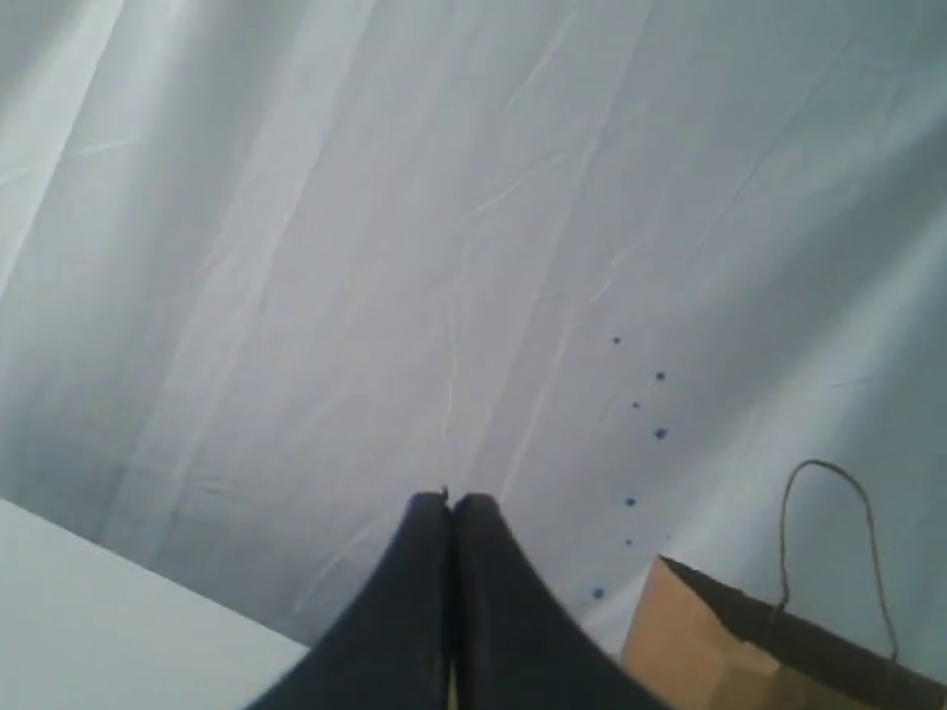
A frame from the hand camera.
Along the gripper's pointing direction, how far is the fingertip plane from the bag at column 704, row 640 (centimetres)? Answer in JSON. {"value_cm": 15.5}
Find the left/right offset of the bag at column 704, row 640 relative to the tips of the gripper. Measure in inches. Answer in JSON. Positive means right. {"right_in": 4.1}
